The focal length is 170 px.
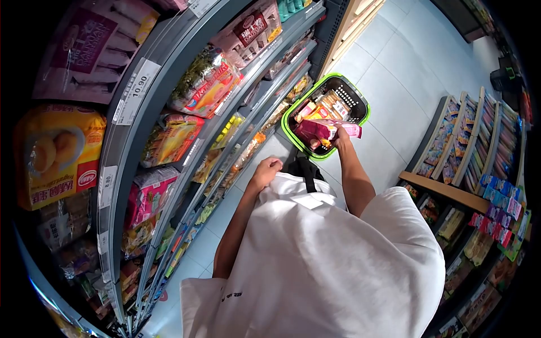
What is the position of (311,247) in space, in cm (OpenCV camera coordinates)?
(5.3, 10.9, 22.6)

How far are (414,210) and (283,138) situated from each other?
126.6cm

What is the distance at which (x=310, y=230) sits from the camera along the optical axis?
26.9 centimetres

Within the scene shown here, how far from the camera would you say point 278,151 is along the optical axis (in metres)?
1.455

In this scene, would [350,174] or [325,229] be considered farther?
[350,174]

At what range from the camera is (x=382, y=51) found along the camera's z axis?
1.096m

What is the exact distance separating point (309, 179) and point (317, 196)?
0.323ft

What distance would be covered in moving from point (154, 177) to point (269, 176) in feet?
1.050

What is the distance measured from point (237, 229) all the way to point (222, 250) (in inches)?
2.70

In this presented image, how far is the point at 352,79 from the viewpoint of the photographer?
4.205 ft

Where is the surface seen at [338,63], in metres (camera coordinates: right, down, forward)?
(0.565, -0.958, 1.248)

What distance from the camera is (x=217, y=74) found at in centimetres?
31.3

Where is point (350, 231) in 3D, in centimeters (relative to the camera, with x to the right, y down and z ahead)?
(12.1, 9.8, 24.8)

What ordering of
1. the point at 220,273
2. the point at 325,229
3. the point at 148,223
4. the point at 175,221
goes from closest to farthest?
the point at 325,229 < the point at 220,273 < the point at 148,223 < the point at 175,221

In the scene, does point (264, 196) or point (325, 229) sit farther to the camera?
point (264, 196)

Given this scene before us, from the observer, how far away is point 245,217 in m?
0.431

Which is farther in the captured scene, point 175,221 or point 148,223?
point 175,221

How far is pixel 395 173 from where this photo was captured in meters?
1.387

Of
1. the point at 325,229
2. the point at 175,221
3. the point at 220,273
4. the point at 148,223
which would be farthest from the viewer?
the point at 175,221

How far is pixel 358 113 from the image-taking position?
42.26 inches

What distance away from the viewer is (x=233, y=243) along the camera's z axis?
1.299 ft

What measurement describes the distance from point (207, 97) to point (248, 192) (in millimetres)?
263

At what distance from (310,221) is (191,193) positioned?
0.693m
